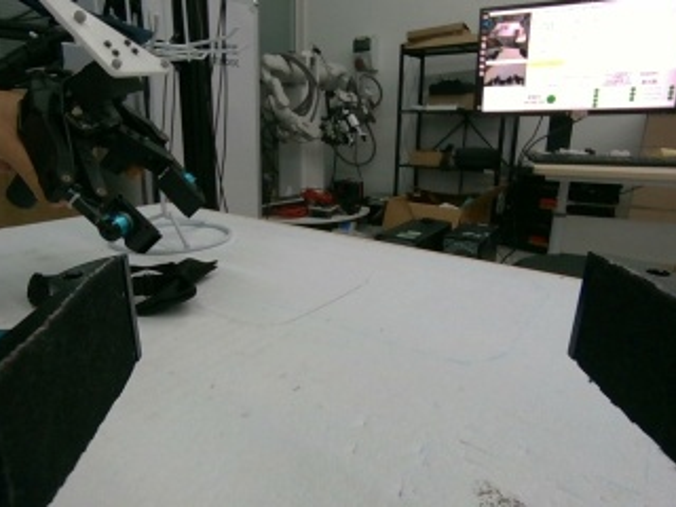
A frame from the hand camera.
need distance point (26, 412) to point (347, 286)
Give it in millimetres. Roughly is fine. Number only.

334

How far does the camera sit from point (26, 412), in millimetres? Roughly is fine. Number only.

58

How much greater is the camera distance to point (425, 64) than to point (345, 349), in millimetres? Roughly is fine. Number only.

2913

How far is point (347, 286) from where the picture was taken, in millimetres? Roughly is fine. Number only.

388

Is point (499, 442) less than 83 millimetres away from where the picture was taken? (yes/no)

no

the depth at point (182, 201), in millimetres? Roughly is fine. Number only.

361

